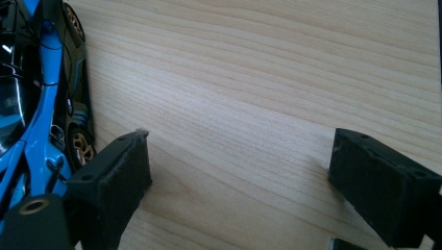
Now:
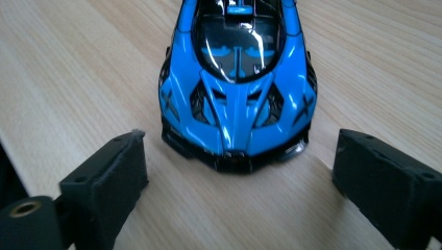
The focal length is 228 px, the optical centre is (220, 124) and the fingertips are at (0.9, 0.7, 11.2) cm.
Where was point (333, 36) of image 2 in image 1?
[137, 56]
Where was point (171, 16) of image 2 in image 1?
out of view
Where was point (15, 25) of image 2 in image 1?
out of view
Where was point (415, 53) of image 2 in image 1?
[217, 50]
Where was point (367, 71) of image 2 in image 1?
[172, 83]
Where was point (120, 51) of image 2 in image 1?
out of view
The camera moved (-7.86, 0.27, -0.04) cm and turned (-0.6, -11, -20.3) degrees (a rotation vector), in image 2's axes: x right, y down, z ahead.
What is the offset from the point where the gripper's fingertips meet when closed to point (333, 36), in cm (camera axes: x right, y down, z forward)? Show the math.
In image 1: (137, 56)
Lens distortion: small
With the camera's turn undone = (137, 56) rotated by (0.6, 11, 20.3) degrees = (210, 40)
Parallax in x = 210 − 333 = -123 px
Pixels from centre = 210 − 220 = -10 px
Depth = (focal length × move right − pixels from centre × move ahead) ÷ parallax = (228 × (-7.86) − (-10) × (-0.04)) ÷ (-123) = (-1792.08 − 0.4) ÷ (-123) = -1792.48 ÷ (-123) = 14.6 cm
Right of the camera = (x − centre x) × depth ÷ focal length = (333 − 220) × 14.6 ÷ 228 = 7.2 cm
Down from the camera = (y − centre y) × depth ÷ focal length = (36 − 124) × 14.6 ÷ 228 = -5.6 cm
Offset = (right, down, depth) − fingertips = (7.2, -5.6, 14.6) − (0.9, 0.7, 11.2) = (6.3, -6.3, 3.4) cm
Between the fingers? no
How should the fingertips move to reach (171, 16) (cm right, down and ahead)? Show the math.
In image 1: out of view, so can't triangulate
Estimated depth ≈ 15.3 cm
Right of the camera ≈ -3.3 cm
Down from the camera ≈ -7.4 cm
Offset = (right, down, depth) − fingertips = (-3.3, -7.4, 15.3) − (0.9, 0.7, 11.2) = (-4.2, -8.1, 4.1) cm
Between the fingers? no
